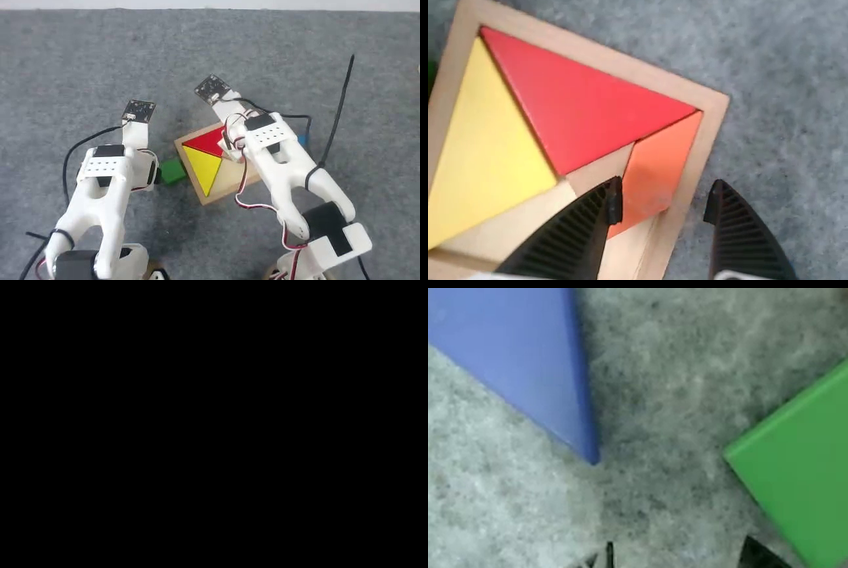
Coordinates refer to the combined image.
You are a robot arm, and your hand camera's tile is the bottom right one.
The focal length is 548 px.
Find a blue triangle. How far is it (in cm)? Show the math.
Position in the image: (516, 319)
Edges: (429, 342), (578, 321)
Size in pixels = sqrt((578 - 429)**2 + (342 - 321)**2) = 150 px
Actual size ~ 3.0 cm
Depth = focal length * actual size / size in pixels = 548 * 3.0 / 150 = 11.0 cm
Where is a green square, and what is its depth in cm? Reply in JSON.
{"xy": [838, 463], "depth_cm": 11.8}
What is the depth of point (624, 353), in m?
0.122
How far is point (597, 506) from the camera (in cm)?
13.1
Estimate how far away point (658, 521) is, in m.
0.132
